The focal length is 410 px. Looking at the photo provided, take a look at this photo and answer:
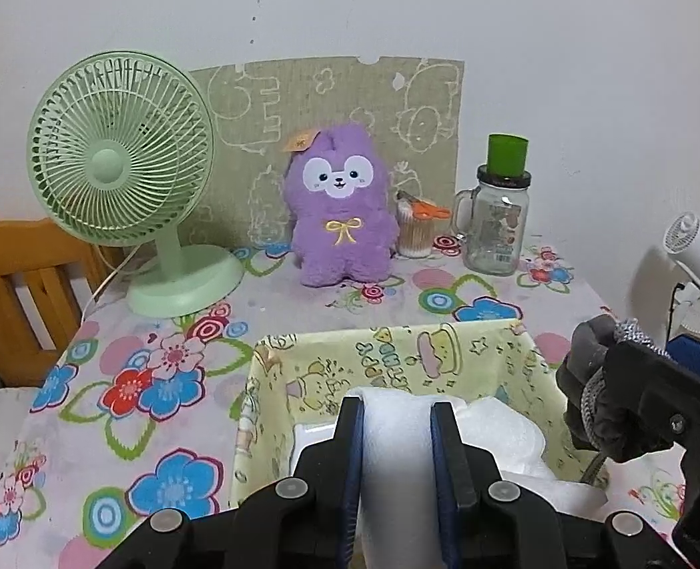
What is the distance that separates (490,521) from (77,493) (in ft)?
1.157

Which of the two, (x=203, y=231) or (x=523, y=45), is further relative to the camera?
(x=203, y=231)

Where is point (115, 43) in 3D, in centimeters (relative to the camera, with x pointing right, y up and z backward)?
(-35.5, 35.6, -45.8)

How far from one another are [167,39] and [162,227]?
0.968ft

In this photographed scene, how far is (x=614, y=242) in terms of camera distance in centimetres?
68.5

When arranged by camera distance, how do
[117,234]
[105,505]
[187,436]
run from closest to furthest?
1. [105,505]
2. [187,436]
3. [117,234]

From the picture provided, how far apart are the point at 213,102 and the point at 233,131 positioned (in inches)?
2.14

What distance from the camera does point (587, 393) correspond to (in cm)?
12.2

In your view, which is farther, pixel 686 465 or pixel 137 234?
pixel 137 234

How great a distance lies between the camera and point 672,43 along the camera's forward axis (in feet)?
1.561

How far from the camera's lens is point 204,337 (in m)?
0.448

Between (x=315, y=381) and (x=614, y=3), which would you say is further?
(x=614, y=3)

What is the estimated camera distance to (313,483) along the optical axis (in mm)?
82

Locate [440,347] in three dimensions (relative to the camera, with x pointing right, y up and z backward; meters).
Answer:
(0.065, -0.046, -0.290)

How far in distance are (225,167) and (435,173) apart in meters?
0.320

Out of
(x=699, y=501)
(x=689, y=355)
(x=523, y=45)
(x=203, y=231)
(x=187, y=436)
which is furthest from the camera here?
(x=203, y=231)

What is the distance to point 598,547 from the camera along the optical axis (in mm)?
57

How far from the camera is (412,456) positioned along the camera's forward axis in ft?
0.342

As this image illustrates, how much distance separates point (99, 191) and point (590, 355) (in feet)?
1.391

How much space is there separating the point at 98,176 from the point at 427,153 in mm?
452

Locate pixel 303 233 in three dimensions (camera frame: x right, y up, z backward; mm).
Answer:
(-58, 65, -515)

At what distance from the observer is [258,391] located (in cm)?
24.8

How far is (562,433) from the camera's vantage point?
8.22 inches
